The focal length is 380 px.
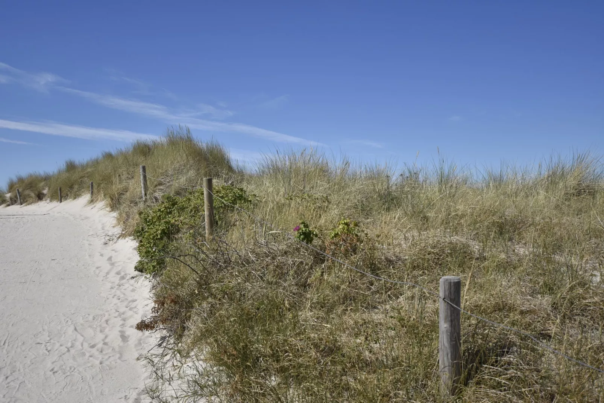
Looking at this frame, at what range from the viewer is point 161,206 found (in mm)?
8227

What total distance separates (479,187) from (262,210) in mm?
6044

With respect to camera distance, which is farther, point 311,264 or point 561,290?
point 311,264

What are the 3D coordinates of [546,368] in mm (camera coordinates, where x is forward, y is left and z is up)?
(2828, -1798, -1226)

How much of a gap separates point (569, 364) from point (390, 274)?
206 cm

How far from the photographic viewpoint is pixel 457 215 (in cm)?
667

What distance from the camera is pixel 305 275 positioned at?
15.3 feet

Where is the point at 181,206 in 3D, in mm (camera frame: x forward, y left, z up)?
(8102, 2546, -107)

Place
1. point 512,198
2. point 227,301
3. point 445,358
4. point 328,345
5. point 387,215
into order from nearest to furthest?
point 445,358 < point 328,345 < point 227,301 < point 387,215 < point 512,198

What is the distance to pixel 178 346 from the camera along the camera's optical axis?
4465mm

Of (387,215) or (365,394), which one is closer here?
(365,394)

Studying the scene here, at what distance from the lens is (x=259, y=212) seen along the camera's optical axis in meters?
7.16

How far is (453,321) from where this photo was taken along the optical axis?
2678 mm

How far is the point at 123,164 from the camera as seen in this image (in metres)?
15.1

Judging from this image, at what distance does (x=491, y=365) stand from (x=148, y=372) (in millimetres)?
3521

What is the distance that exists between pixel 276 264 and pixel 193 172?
25.3 ft

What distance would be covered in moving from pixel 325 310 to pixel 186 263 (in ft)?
6.15

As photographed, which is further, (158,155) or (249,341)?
(158,155)

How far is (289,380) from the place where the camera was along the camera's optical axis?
10.9 feet

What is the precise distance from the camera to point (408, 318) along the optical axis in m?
3.51

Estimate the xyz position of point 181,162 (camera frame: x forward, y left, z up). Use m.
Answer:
(12.17, 3.83, 1.23)

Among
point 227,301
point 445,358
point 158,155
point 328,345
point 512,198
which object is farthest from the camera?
point 158,155

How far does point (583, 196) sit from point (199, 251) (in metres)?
8.67
